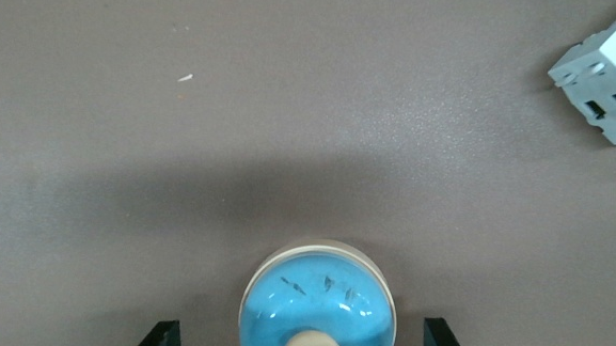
[INFO] the bell @ x=317, y=326 in-plane end effector correction: right: 7 mm, up: 12 mm
